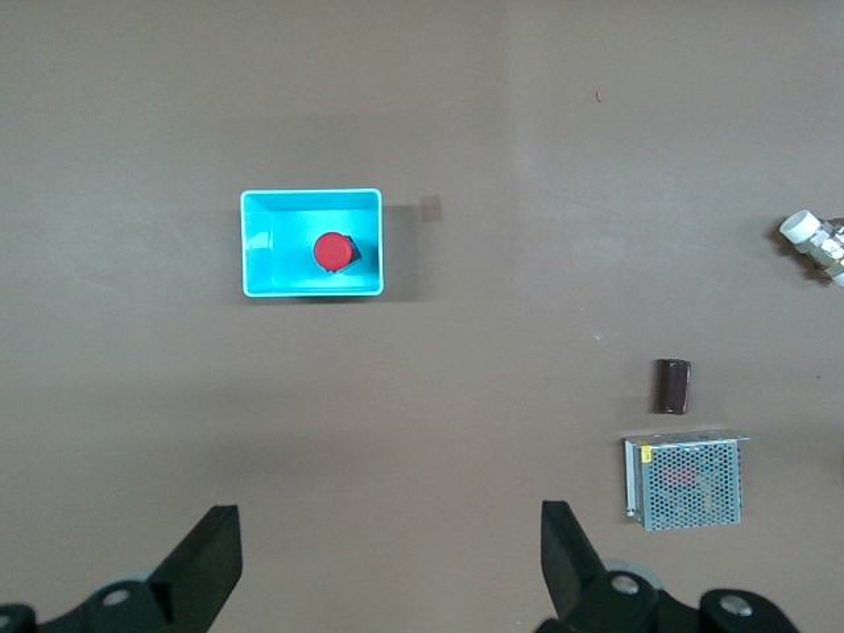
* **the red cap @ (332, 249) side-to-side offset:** left by 3.3 inches
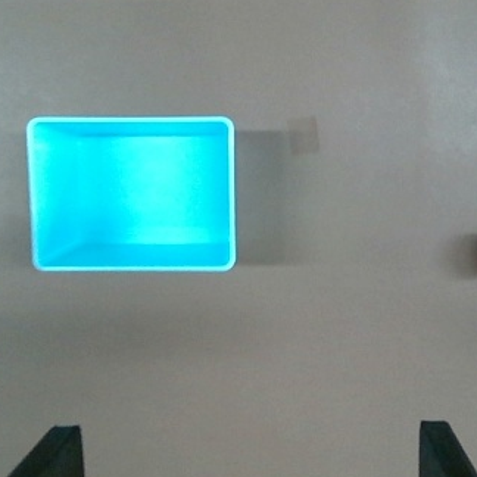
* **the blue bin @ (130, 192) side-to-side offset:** left by 4.8 inches
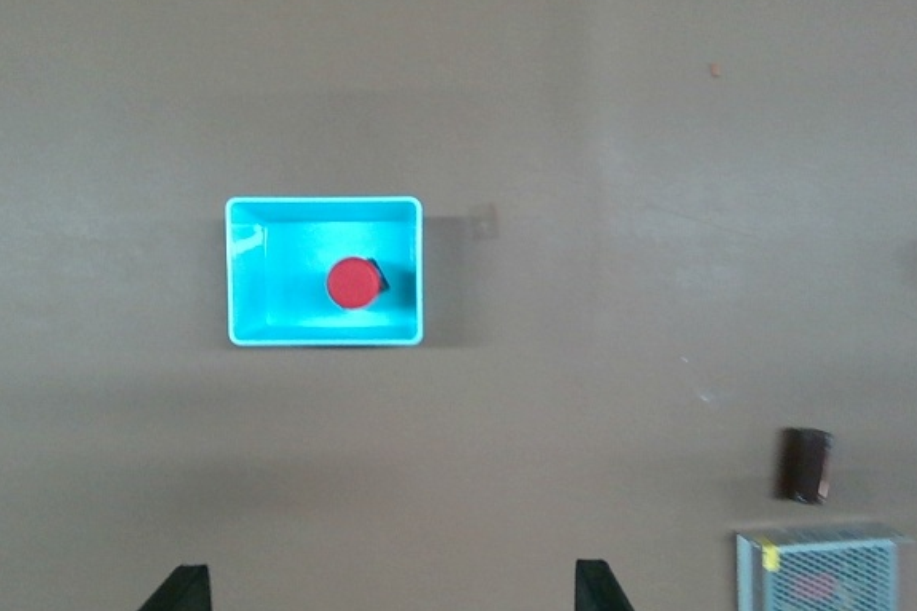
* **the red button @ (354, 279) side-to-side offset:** left by 1.9 inches
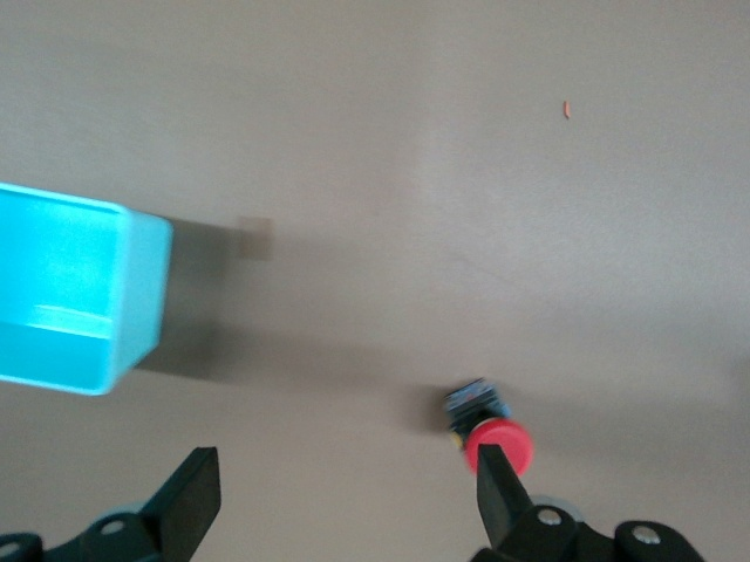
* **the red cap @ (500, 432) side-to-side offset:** right by 3.1 inches
